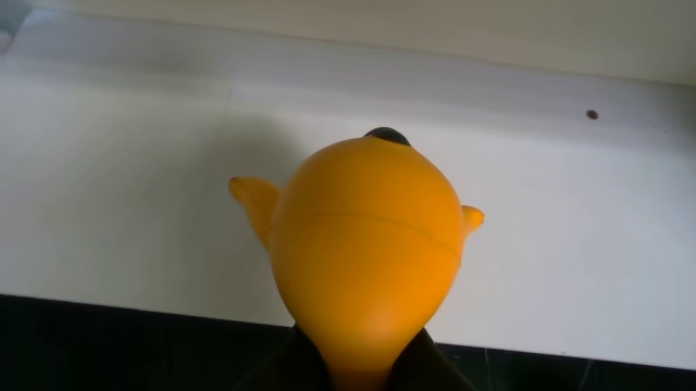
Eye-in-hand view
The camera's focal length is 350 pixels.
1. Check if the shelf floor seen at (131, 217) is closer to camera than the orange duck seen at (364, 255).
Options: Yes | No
No
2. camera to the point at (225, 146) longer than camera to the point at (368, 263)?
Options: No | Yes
Yes
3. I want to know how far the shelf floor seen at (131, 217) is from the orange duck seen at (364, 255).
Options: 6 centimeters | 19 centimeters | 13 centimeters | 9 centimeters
19 centimeters
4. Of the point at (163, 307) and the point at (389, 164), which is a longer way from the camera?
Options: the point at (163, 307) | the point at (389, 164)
the point at (163, 307)
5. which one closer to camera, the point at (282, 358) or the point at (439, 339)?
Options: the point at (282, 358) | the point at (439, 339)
the point at (282, 358)
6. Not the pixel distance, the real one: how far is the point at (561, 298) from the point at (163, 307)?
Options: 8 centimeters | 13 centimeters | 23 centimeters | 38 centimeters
23 centimeters
